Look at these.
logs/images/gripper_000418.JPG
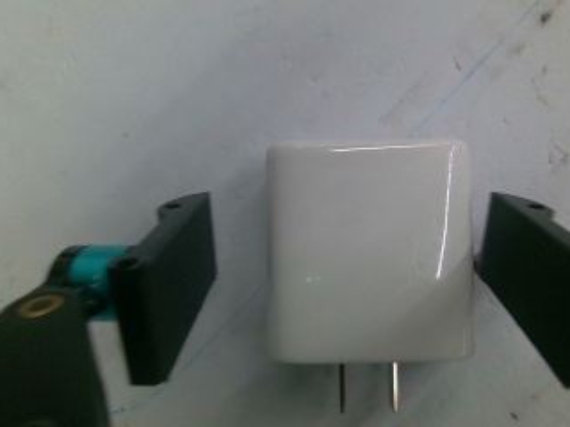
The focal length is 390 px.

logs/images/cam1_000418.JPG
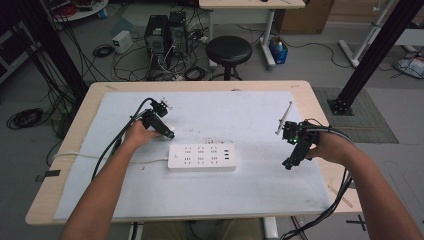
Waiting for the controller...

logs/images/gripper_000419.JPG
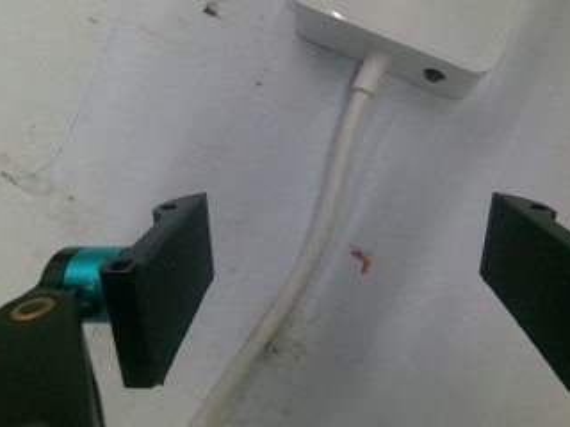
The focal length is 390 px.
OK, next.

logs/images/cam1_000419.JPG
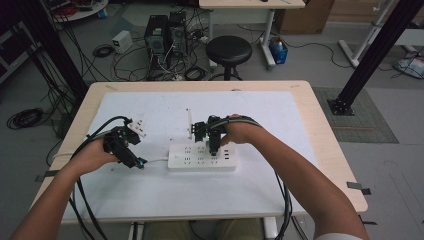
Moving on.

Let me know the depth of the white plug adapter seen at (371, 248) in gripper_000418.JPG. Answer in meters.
0.09
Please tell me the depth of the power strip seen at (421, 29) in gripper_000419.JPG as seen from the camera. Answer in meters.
0.14
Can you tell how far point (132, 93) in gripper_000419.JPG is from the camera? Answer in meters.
0.19
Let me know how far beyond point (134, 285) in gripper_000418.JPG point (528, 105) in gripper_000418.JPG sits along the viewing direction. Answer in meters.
0.04
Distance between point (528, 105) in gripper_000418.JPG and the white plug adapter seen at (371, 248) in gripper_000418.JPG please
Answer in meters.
0.07
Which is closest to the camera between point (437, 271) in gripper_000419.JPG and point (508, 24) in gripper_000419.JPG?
point (508, 24) in gripper_000419.JPG
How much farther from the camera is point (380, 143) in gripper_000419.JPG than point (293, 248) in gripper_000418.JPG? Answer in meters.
0.08
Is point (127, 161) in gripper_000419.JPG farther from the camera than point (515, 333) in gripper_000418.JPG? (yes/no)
Yes
